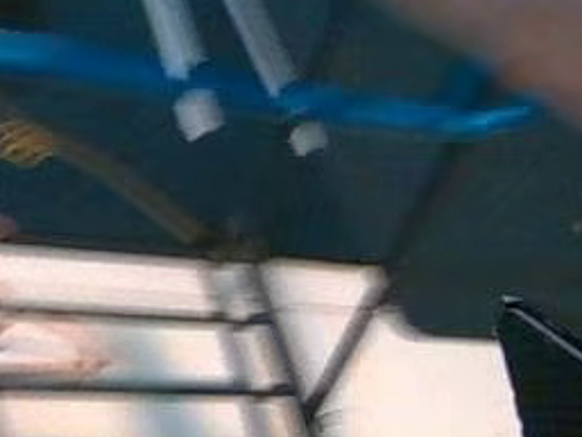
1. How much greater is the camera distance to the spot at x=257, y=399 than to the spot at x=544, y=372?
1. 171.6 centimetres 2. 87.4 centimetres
2. 87.4 centimetres
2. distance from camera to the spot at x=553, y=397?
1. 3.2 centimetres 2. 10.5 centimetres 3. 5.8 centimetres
2. 10.5 centimetres
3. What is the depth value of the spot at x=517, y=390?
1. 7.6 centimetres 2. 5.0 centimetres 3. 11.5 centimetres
3. 11.5 centimetres
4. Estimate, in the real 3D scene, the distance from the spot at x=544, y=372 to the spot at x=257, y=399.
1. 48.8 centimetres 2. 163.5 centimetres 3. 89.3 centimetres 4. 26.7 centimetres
3. 89.3 centimetres
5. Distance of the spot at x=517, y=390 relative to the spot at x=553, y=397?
1.0 centimetres
